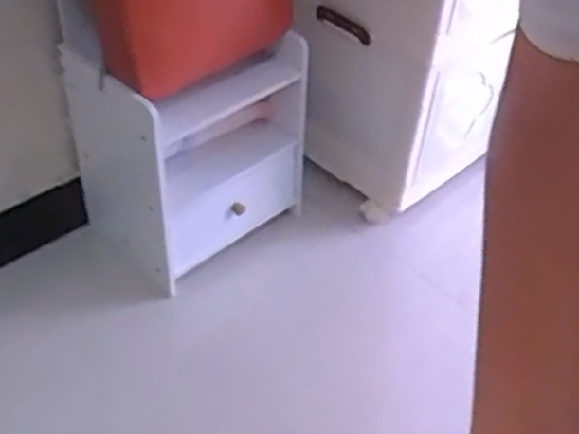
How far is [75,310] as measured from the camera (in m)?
1.423

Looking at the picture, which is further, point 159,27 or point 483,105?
point 483,105

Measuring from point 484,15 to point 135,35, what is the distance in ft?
1.918

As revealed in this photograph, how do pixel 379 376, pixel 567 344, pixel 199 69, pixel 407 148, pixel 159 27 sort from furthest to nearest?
pixel 379 376 > pixel 407 148 > pixel 199 69 > pixel 159 27 > pixel 567 344

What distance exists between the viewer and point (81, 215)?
148.0cm

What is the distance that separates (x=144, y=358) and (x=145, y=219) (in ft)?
1.019

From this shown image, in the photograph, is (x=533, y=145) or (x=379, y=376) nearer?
(x=533, y=145)

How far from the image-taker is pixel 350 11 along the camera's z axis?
4.312 ft

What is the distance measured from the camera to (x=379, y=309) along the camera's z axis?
5.467 ft

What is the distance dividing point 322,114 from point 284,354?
1.744ft

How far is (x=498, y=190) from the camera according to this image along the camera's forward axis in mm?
403

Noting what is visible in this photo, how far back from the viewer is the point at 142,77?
1200 mm

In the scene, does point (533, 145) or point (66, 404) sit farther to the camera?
point (66, 404)

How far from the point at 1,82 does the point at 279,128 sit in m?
0.496

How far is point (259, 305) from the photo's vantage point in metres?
1.579

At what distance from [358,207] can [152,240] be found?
40.3 cm

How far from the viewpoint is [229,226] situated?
140.0 centimetres

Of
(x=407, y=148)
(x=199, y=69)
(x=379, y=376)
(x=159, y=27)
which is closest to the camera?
(x=159, y=27)

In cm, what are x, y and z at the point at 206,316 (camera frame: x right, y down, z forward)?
(-16.3, 19.6, 153.7)

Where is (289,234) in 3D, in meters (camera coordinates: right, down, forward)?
(0.001, 0.035, 1.569)

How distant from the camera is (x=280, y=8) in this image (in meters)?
1.375

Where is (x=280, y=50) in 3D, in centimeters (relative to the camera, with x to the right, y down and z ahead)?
(-1.4, -28.8, 130.9)

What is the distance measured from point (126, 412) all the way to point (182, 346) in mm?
160
